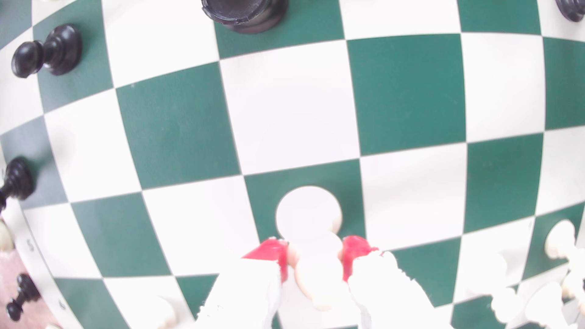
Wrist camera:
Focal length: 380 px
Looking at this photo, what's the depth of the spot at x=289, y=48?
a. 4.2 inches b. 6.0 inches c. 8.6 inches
a
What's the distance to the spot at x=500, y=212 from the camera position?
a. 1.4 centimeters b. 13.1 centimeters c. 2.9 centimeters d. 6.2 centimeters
b
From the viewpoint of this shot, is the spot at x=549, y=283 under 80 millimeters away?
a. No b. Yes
a
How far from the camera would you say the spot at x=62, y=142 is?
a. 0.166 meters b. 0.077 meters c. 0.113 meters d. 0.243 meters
c
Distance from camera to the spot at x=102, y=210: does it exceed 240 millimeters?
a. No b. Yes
a
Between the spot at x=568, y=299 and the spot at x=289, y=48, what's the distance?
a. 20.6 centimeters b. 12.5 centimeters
a
